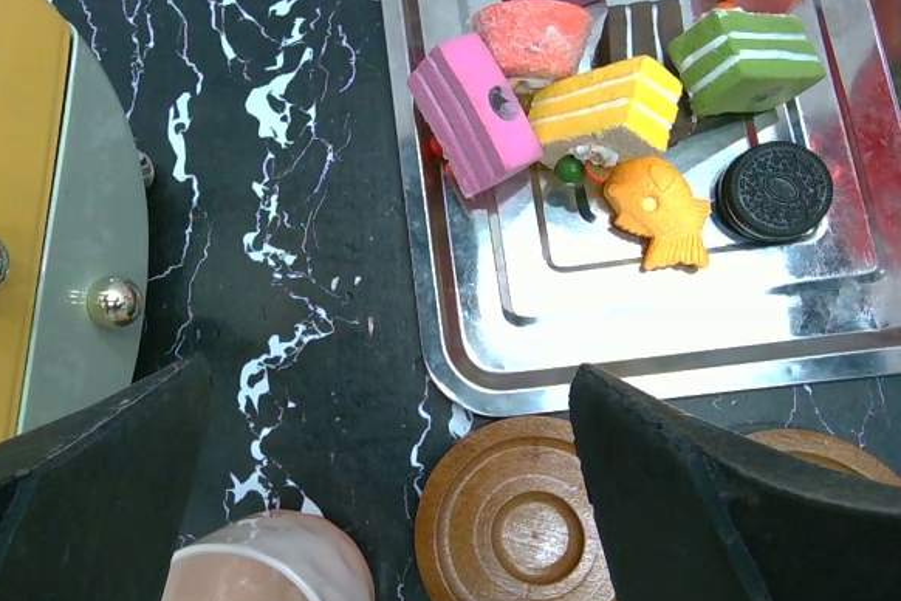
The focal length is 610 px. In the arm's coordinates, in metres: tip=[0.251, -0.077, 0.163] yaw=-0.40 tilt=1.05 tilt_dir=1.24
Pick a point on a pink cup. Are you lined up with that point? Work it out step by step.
Pink cup: at (267, 598)
Going straight down, the gripper lands at: (428, 393)
Gap right in the image ≈ -0.076 m
Gap up in the image ≈ -0.096 m
Image right, in the arm's axes = (cos(yaw), sin(yaw)) = (cos(-0.40), sin(-0.40)) = (0.921, -0.389)
Image up, in the arm's axes = (-sin(yaw), cos(yaw)) = (0.389, 0.921)
Move = gap right * image right + gap up * image up = -0.076 * (0.921, -0.389) + (-0.096) * (0.389, 0.921) = (-0.107, -0.059) m
Target = tip + move = (0.251, -0.077) + (-0.107, -0.059) = (0.144, -0.136) m
Distance to move = sqrt((-0.107)^2 + (-0.059)^2) = 0.122 m
Lined up (within 0.02 m)? 0.122 >= 0.02, so no
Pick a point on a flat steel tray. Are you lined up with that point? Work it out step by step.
Flat steel tray: at (654, 319)
Going straight down, the gripper lands at: (428, 393)
Gap right in the image ≈ 0.107 m
Gap up in the image ≈ 0.034 m
Image right, in the arm's axes = (cos(yaw), sin(yaw)) = (cos(-0.40), sin(-0.40)) = (0.921, -0.389)
Image up, in the arm's axes = (-sin(yaw), cos(yaw)) = (0.389, 0.921)
Move = gap right * image right + gap up * image up = 0.107 * (0.921, -0.389) + 0.034 * (0.389, 0.921) = (0.112, -0.010) m
Target = tip + move = (0.251, -0.077) + (0.112, -0.010) = (0.363, -0.087) m
Distance to move = sqrt(0.112^2 + (-0.010)^2) = 0.112 m
Lined up (within 0.02 m)? 0.112 >= 0.02, so no
